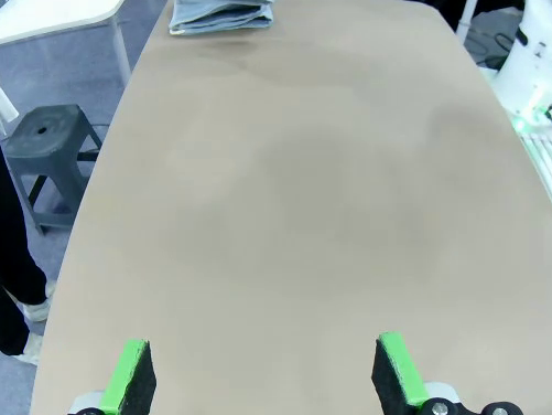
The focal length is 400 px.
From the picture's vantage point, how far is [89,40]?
7.932ft

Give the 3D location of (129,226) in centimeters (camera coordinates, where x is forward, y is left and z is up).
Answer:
(41.2, 15.8, -1.9)

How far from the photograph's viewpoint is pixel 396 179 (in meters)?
0.46

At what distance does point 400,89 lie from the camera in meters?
0.58

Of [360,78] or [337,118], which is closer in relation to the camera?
[337,118]

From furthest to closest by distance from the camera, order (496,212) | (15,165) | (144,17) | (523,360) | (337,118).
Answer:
(144,17) > (15,165) > (337,118) > (496,212) > (523,360)

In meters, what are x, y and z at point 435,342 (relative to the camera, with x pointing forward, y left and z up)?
(0.339, -0.151, -0.124)

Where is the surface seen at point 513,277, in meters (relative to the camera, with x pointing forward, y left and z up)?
(0.383, -0.264, -0.073)

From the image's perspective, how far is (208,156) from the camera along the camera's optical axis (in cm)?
47.7

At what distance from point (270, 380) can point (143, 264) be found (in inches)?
6.70

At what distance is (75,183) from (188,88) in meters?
0.91

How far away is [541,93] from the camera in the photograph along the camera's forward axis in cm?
70.6

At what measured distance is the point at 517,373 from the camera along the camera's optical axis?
0.32 metres

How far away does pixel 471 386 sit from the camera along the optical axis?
0.31m

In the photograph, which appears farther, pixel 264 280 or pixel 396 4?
pixel 396 4

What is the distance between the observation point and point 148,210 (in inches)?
16.71

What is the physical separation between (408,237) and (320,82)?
0.28 meters

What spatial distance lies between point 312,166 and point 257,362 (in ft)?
0.78

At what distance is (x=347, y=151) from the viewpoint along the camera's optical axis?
0.49 meters

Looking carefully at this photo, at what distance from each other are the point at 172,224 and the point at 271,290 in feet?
0.42

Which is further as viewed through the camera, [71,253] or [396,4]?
[396,4]

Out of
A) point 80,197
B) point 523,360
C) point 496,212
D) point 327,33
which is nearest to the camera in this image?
point 523,360

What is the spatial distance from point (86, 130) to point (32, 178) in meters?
0.45
